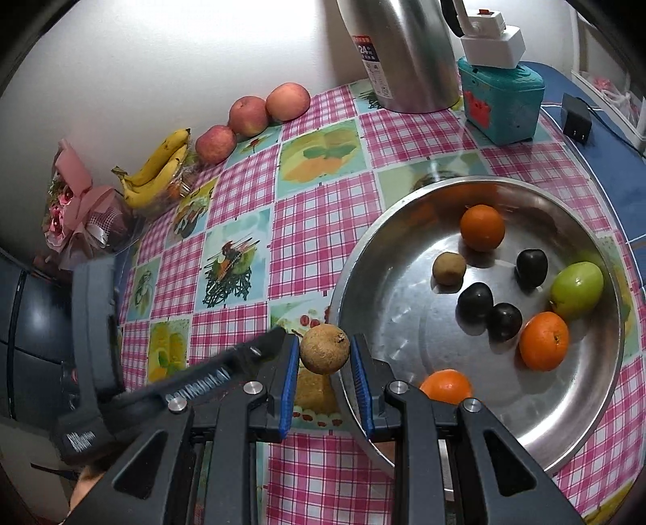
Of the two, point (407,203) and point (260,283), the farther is point (260,283).
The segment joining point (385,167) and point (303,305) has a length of 166 mm.
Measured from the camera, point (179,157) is 387 mm away.
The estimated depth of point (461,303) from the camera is 154 mm.
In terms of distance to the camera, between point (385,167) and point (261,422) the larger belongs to point (385,167).
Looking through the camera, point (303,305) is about 223 mm away.
